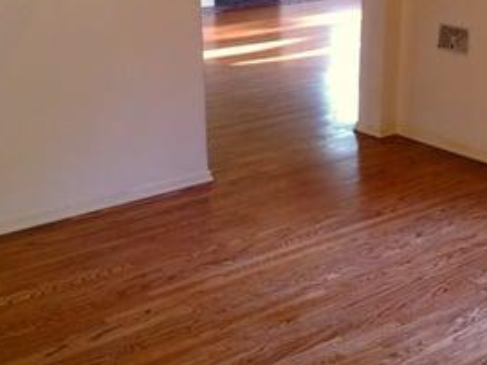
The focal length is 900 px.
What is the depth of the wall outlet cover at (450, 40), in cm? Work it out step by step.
Edges: (437, 38), (469, 38)
Actual size ≈ 16.1 cm
Apparent size = 469 − 437 = 32 px
Depth = focal length × actual size / apparent size = 900 × 16.1 / 32 = 452.8 cm
